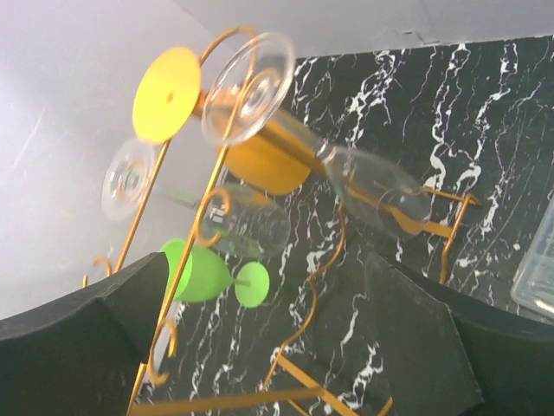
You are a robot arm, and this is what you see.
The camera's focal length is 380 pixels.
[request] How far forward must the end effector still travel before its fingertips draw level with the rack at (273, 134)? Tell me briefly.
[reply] 6.1 inches along the approach axis.
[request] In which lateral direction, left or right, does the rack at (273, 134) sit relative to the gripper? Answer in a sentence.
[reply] The answer is right.
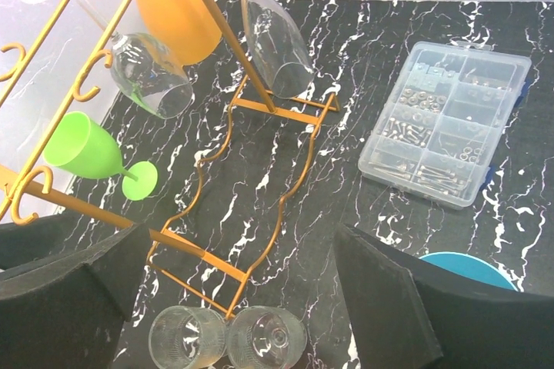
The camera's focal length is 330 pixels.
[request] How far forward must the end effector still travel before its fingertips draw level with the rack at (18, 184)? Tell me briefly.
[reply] 1.7 inches along the approach axis.
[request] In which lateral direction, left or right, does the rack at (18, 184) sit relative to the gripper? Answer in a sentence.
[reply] The answer is left.
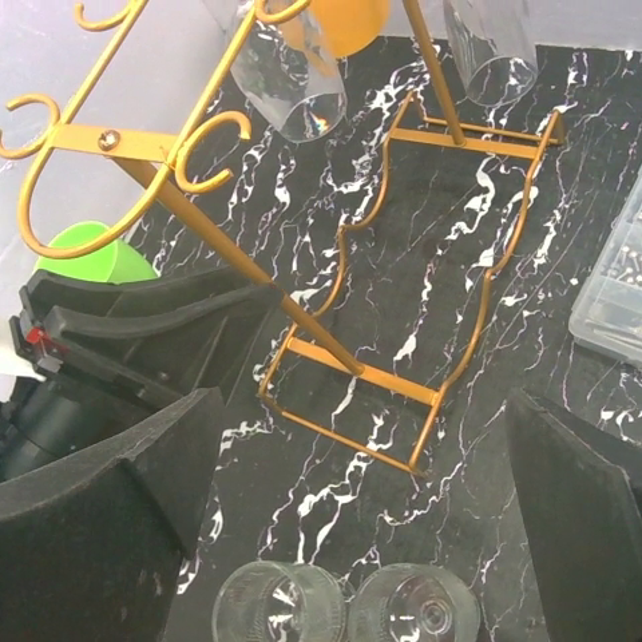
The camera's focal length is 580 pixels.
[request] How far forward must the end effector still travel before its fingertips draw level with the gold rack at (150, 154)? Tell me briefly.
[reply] 4.4 inches along the approach axis.
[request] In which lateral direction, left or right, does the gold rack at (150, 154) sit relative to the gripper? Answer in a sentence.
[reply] The answer is left.
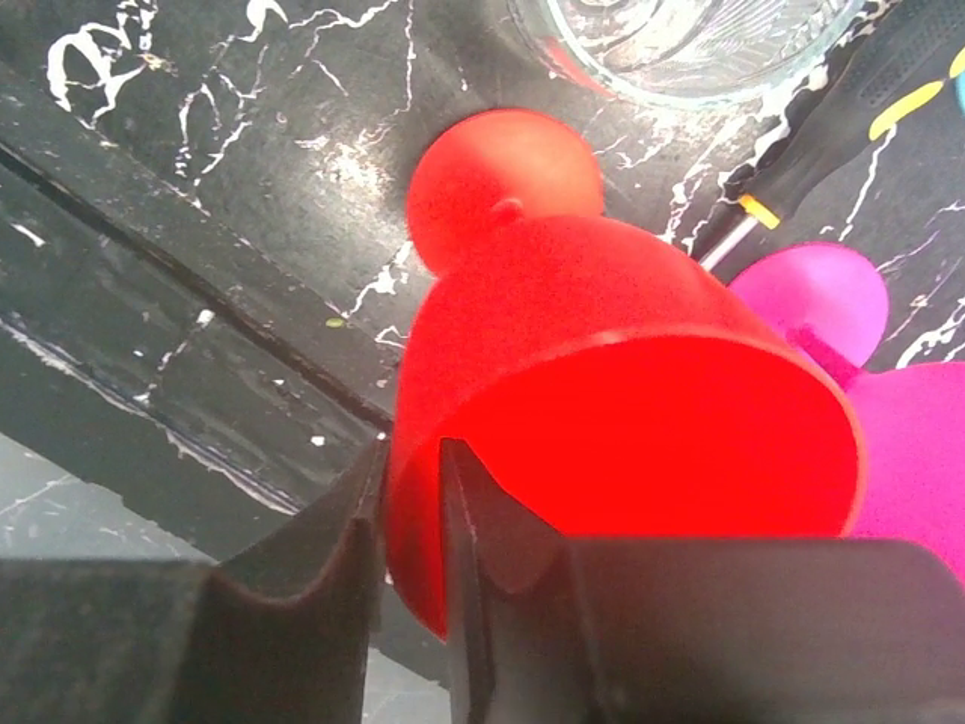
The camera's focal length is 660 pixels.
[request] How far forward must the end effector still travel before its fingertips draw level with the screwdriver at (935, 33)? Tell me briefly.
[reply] 5.1 inches along the approach axis.
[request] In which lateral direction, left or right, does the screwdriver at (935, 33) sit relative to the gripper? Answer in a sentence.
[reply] The answer is right.
